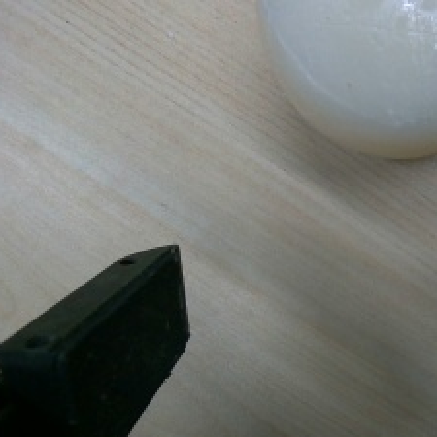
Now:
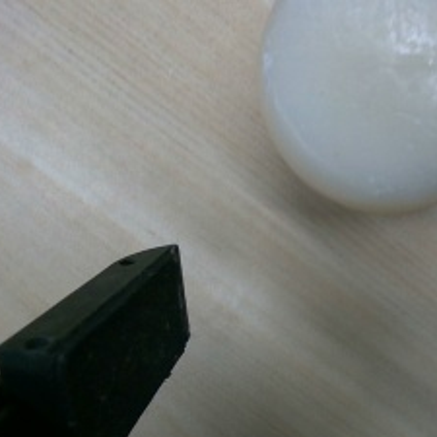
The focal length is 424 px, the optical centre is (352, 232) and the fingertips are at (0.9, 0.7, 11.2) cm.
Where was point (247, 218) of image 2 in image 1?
[262, 182]
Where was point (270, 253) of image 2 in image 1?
[289, 217]
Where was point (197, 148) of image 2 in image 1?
[204, 112]
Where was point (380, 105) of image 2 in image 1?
[393, 26]
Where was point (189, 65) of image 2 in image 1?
[189, 25]
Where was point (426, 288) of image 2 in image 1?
out of view
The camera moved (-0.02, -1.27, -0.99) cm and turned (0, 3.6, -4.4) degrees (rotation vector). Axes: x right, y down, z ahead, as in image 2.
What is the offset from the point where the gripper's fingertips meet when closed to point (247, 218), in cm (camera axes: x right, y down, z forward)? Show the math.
Match in image 1: (262, 182)
Lens distortion: small
Corrected for the turn = (262, 182) rotated by (0, -3.6, 4.4) degrees = (238, 173)
Disparity in y = 173 - 218 = -45 px
Pixels from centre = 173 - 232 = -59 px
Depth = (focal length * move down - pixels from centre * move ahead) / disparity = (424 * (-1.27) - (-59) * (-0.99)) / (-45) = (-538.48 - 58.41) / (-45) = -596.89 / (-45) = 13.3 cm
Right of the camera = (x - centre x) * depth / focal length = (247 - 352) * 13.3 / 424 = -3.3 cm
Down from the camera = (y - centre y) * depth / focal length = (218 - 232) * 13.3 / 424 = -0.4 cm
From the fingertips = (right, down, depth) - fingertips = (-3.3, -0.4, 13.3) - (0.9, 0.7, 11.2) = (-4.2, -1.1, 2.1) cm
Would closing now pinch that exact spot? no
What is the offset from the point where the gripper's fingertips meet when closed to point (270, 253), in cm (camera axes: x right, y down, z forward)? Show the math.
Match in image 1: (289, 217)
Lens distortion: small
Corrected for the turn = (289, 217) rotated by (0, -3.6, 4.4) degrees = (263, 211)
Disparity in y = 211 - 253 = -42 px
Pixels from centre = 211 - 232 = -21 px
Depth = (focal length * move down - pixels from centre * move ahead) / disparity = (424 * (-1.27) - (-21) * (-0.99)) / (-42) = (-538.48 - 20.79) / (-42) = -559.27 / (-42) = 13.3 cm
Right of the camera = (x - centre x) * depth / focal length = (270 - 352) * 13.3 / 424 = -2.6 cm
Down from the camera = (y - centre y) * depth / focal length = (253 - 232) * 13.3 / 424 = 0.7 cm
From the fingertips = (right, down, depth) - fingertips = (-2.6, 0.7, 13.3) - (0.9, 0.7, 11.2) = (-3.5, 0.0, 2.1) cm
Would closing now pinch that exact spot? no
